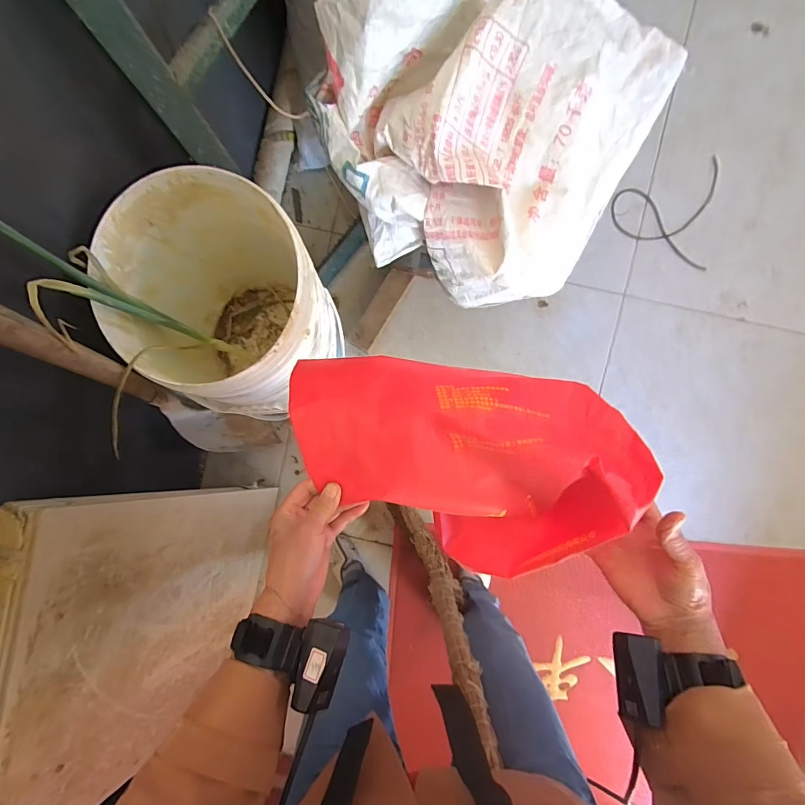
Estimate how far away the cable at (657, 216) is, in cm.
109.2
